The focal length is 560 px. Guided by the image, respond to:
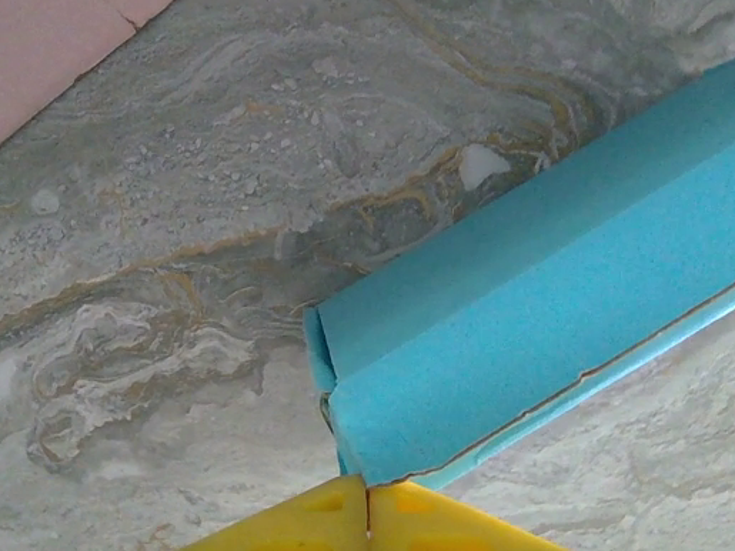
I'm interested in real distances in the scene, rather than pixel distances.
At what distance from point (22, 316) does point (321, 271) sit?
0.124 m

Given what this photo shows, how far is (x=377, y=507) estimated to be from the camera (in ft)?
0.251

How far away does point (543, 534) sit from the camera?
25.5cm

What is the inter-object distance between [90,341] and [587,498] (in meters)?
0.231

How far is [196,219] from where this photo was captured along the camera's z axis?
23.0 centimetres

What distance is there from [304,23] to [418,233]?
0.319 feet

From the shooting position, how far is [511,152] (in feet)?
0.795

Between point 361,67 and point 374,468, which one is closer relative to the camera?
point 374,468

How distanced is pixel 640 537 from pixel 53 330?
0.917 ft

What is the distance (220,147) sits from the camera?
23.0 cm

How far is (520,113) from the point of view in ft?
0.793

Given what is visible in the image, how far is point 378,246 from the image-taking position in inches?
9.40

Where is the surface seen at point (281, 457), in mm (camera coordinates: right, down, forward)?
(-37, 79, 240)

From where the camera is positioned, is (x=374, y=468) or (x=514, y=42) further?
(x=514, y=42)

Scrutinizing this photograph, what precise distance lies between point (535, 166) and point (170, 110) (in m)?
0.154

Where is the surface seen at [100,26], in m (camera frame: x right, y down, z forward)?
(-0.104, -0.097, 0.218)

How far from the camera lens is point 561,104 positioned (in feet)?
0.798

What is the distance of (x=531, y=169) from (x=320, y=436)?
5.79 inches

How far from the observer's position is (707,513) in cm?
26.2

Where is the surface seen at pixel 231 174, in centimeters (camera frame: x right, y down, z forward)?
(-5.6, -4.1, 23.1)

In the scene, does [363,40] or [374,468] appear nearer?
[374,468]
